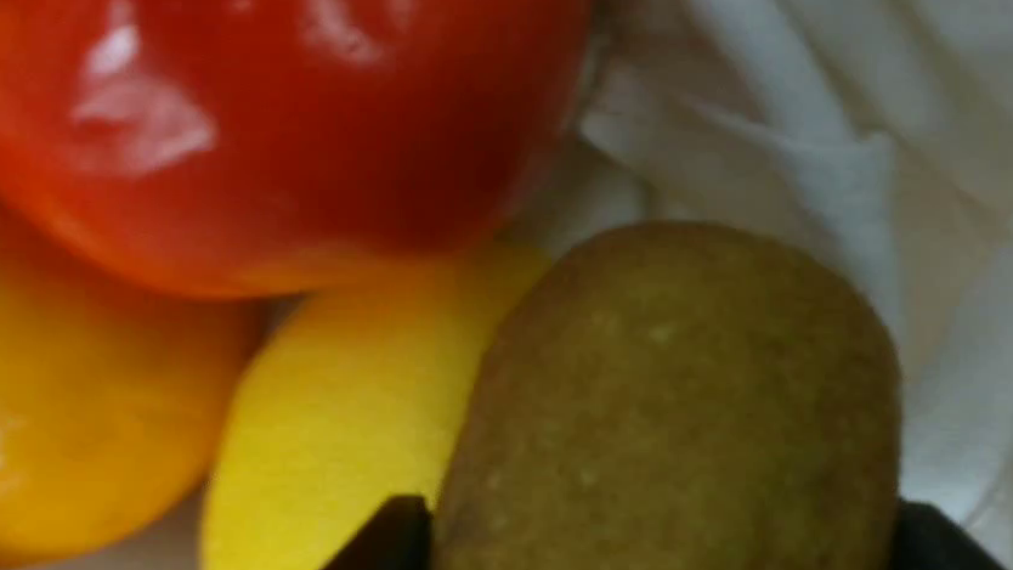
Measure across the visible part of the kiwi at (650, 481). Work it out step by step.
True size: about 4.3 cm
Edge pixels: (447, 474), (895, 490)
Size in the image = sqrt((895 - 447)^2 + (490 - 474)^2) = 448 px
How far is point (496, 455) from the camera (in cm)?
10.1
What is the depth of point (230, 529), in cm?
13.9
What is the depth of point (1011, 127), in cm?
16.4
